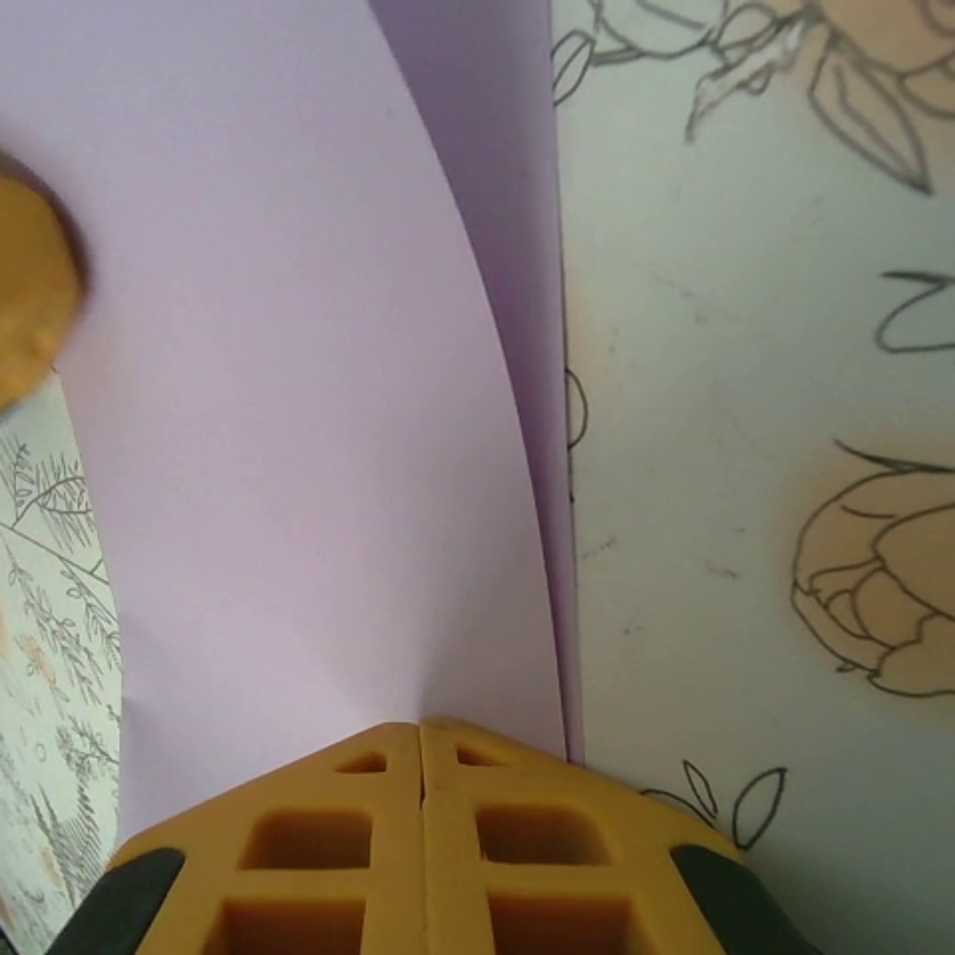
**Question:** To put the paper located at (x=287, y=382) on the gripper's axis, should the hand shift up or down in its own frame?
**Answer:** Up.

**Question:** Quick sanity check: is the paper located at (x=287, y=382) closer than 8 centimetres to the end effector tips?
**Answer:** Yes.

